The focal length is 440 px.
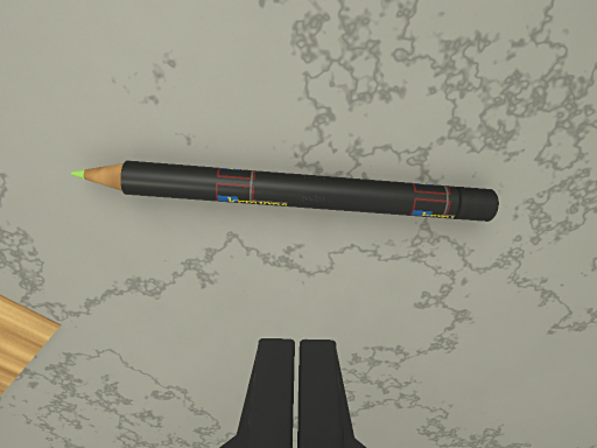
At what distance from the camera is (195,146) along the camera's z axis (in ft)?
0.481

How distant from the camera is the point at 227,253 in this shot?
0.171 meters

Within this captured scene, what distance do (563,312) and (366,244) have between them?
9.5 cm

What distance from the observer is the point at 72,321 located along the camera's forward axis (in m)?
0.191

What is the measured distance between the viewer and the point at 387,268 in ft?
0.579

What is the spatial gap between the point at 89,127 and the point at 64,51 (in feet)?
0.076

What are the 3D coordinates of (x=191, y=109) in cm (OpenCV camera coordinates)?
(-3.4, -3.6, 14.0)

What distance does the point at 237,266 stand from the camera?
17.5cm

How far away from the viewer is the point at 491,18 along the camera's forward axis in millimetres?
126

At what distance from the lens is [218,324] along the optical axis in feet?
0.633

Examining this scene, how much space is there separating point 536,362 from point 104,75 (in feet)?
0.710

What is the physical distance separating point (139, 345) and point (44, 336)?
0.040 metres

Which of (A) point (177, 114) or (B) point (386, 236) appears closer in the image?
(A) point (177, 114)

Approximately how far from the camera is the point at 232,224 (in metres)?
0.164

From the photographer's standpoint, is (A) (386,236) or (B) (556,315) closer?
(A) (386,236)

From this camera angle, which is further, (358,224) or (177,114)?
(358,224)

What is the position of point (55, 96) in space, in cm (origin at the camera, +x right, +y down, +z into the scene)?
(-7.5, -3.9, 13.7)
